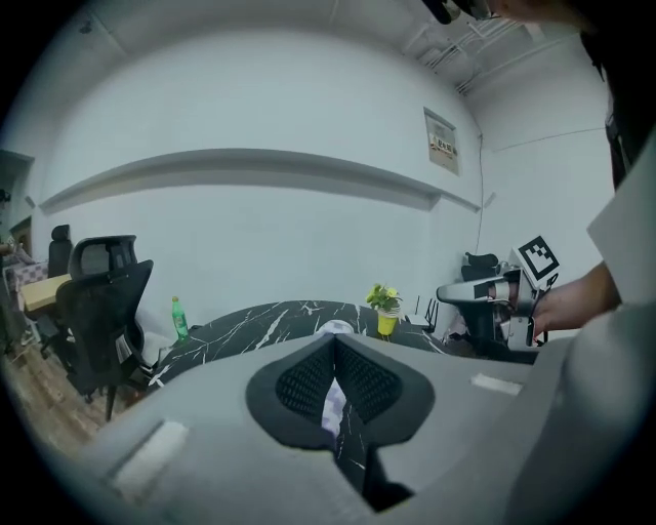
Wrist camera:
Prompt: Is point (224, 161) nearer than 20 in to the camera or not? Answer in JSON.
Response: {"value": false}

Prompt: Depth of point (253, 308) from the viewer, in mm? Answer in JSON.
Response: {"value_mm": 599}

